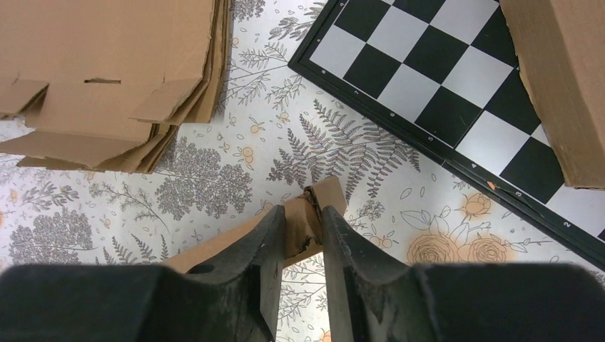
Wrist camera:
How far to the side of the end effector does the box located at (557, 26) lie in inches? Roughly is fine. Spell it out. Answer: right six inches
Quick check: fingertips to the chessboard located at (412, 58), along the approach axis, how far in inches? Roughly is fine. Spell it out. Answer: six inches
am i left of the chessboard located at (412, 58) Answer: yep
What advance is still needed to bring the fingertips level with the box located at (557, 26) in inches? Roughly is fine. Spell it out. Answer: four inches
